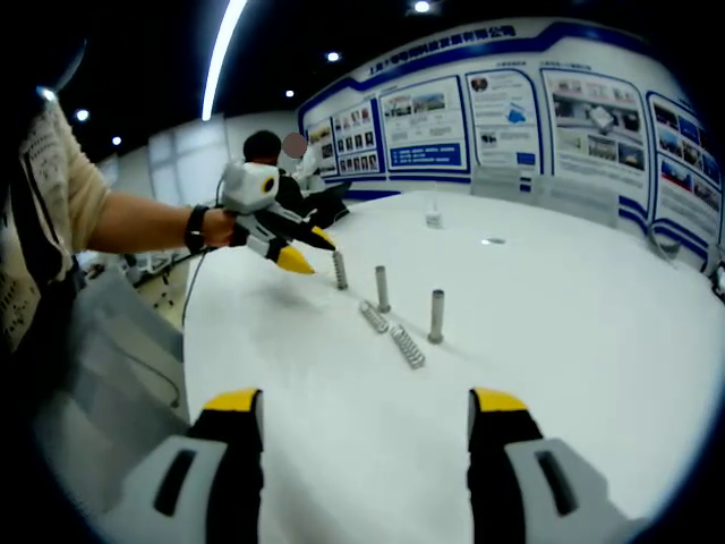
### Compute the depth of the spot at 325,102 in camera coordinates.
3.131 m

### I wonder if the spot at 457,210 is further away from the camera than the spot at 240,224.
yes

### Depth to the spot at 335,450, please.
0.140 m

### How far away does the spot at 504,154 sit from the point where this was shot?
1.637 m

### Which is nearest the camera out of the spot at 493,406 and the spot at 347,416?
the spot at 493,406

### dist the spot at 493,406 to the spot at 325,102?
4.359 m

